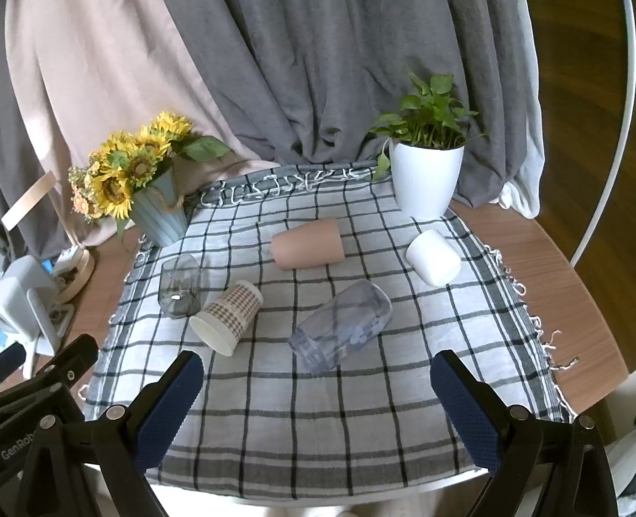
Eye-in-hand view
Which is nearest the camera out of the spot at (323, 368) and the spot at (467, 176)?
spot at (323, 368)
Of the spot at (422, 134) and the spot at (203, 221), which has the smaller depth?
spot at (422, 134)
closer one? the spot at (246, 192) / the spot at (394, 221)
spot at (394, 221)
